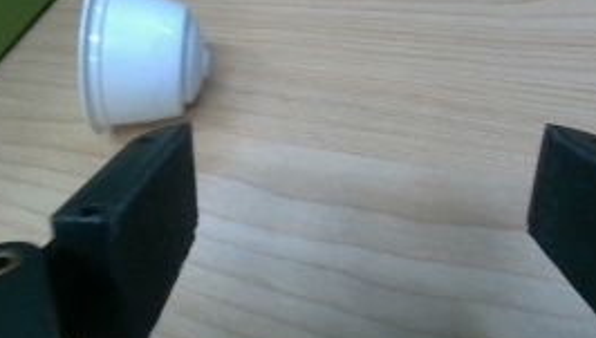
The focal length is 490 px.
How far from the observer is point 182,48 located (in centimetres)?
14.8

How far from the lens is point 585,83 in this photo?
157mm

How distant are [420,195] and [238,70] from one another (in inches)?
3.32

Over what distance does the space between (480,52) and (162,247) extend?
13.6 centimetres

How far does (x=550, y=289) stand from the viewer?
4.90 inches

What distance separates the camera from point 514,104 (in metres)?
0.157

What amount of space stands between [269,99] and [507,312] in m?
0.101

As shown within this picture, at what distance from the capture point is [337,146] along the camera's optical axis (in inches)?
6.23

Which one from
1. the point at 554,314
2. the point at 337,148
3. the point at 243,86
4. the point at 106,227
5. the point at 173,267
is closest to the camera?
the point at 106,227

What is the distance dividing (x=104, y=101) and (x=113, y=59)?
14mm

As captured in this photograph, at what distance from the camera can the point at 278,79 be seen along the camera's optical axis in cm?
17.8

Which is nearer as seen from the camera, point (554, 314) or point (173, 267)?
point (173, 267)

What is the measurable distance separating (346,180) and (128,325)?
9.0cm

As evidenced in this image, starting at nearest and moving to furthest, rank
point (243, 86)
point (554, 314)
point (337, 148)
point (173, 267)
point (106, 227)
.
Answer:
point (106, 227) → point (173, 267) → point (554, 314) → point (337, 148) → point (243, 86)

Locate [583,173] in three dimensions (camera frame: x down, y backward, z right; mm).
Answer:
(1, -81, 49)

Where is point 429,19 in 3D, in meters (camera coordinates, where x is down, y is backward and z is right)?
(-0.059, -0.185, 0.051)

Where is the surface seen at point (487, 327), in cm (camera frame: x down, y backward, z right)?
(3.9, -12.2, 4.7)

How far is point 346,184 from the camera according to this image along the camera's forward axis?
0.492ft

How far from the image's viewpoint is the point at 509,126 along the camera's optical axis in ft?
0.501

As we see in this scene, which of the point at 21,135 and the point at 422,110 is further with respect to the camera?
the point at 21,135

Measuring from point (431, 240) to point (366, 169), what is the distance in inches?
1.18

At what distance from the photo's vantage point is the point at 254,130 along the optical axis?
0.547 feet

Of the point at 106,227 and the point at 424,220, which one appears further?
the point at 424,220
